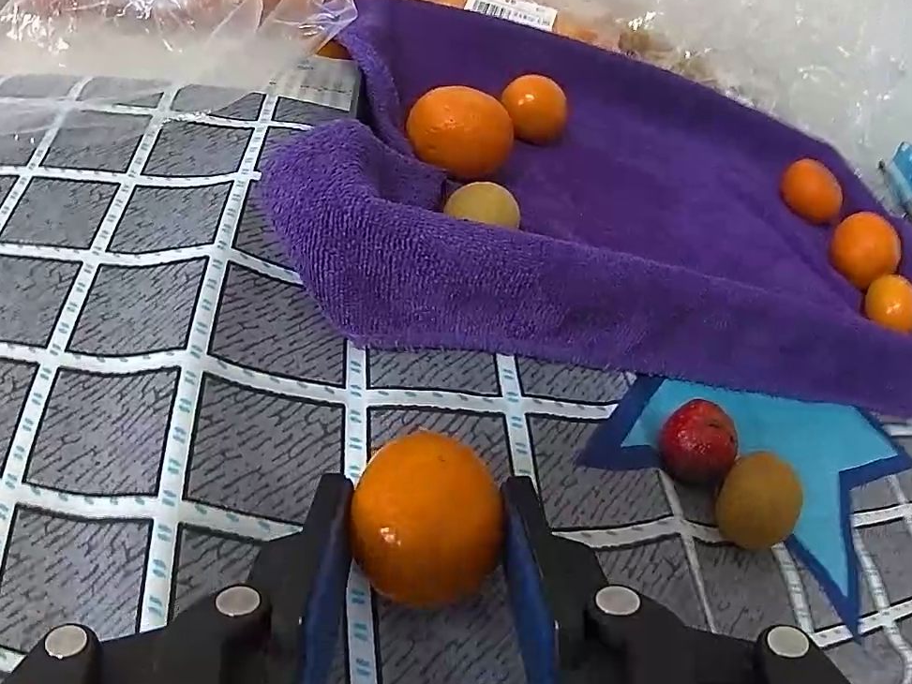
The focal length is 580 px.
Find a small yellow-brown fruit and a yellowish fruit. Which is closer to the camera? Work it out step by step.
Small yellow-brown fruit: at (759, 500), depth ≈ 13.0 cm
Yellowish fruit: at (478, 200), depth ≈ 17.2 cm
Depths: 13.0 < 17.2
Answer: small yellow-brown fruit
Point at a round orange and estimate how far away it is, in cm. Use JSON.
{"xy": [426, 505], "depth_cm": 10.2}
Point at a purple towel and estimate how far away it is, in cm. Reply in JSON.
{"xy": [603, 293], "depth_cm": 14.8}
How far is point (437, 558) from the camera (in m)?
0.099
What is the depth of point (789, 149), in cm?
31.3
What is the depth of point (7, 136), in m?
0.173
